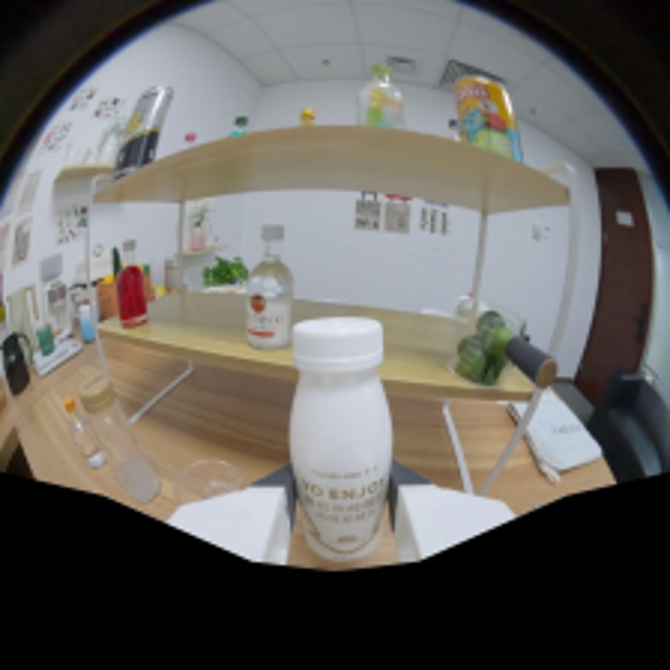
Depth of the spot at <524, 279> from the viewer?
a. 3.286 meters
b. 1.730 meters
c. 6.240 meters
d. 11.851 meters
b
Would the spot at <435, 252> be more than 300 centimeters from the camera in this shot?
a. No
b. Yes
a
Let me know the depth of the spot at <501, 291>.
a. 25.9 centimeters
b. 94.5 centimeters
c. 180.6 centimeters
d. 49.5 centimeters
c
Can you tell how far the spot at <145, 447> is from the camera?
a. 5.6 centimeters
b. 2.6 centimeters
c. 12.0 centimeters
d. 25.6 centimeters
d
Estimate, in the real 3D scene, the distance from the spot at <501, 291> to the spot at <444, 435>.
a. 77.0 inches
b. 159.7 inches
a
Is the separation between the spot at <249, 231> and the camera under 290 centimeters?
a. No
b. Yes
b
